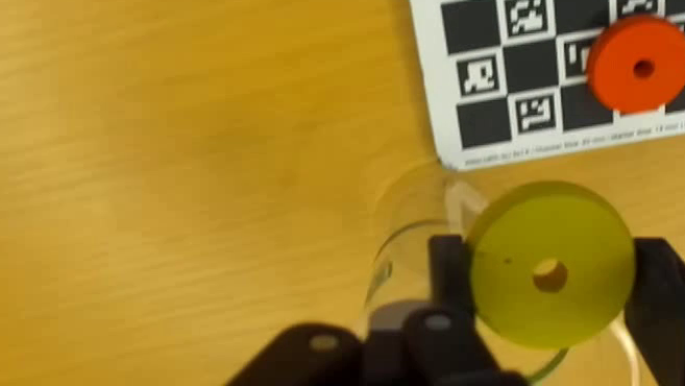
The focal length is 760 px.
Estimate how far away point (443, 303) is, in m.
0.136
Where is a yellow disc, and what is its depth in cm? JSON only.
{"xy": [556, 225], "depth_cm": 16.1}
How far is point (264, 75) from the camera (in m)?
0.288
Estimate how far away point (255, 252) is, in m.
0.323
